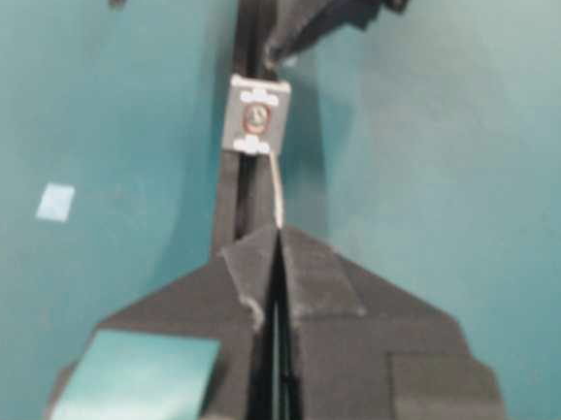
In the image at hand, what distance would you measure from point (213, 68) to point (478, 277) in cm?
16.2

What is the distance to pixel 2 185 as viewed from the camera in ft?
0.77

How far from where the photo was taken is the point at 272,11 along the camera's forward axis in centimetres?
29.2

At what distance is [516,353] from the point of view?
22.0 cm

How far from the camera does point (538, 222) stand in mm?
274

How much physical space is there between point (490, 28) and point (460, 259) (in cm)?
21.7

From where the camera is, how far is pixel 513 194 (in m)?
0.29

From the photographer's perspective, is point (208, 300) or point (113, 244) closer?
point (208, 300)

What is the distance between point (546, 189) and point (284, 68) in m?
0.14

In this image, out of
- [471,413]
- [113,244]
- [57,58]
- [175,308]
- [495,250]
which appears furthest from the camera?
[57,58]

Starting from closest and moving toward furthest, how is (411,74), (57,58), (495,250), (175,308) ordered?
(175,308), (495,250), (57,58), (411,74)

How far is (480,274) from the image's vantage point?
245 millimetres

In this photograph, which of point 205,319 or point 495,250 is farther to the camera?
point 495,250

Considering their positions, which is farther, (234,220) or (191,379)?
(234,220)

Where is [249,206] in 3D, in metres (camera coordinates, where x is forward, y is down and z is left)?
(0.201, -0.001, 0.010)

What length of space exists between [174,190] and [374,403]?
0.622ft

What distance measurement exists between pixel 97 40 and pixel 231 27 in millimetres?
73

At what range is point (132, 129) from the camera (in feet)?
0.88

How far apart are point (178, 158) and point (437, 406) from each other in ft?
0.68

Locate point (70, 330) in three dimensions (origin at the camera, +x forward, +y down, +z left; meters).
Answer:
(0.195, 0.037, 0.065)

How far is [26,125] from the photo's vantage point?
25.9cm

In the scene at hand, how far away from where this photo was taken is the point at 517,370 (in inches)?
8.45

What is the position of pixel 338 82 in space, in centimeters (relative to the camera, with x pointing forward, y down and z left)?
(32.6, -6.5, -3.0)
